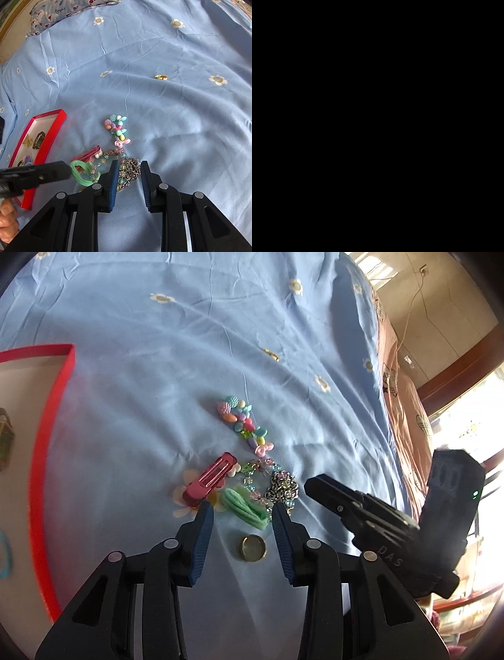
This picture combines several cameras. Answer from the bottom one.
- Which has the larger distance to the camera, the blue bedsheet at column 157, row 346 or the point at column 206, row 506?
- The blue bedsheet at column 157, row 346.
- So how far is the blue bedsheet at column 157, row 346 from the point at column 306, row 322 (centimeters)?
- ~39.8 cm.
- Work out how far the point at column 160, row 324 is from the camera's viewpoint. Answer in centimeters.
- ~18.8 cm.
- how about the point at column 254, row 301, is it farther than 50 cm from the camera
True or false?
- False.
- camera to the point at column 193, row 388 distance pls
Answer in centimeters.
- ~18.4 cm.
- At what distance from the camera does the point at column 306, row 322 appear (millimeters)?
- ~387 mm.
